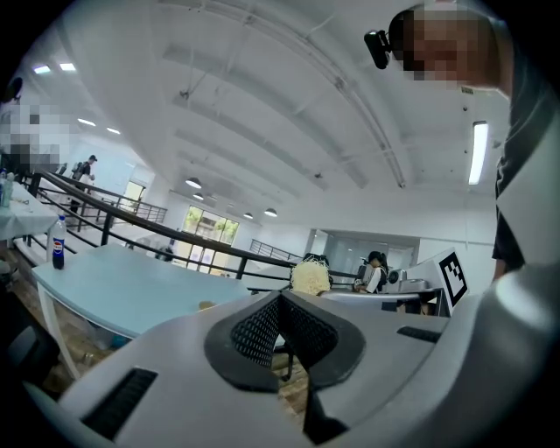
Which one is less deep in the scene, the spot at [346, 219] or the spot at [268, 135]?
The spot at [268, 135] is closer.
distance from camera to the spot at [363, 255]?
It's about 464 centimetres away.
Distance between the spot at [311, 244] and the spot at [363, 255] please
About 216 centimetres, straight-line.
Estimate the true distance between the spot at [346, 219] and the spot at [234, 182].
~493 centimetres
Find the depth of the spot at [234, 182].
I'd estimate 581 centimetres.
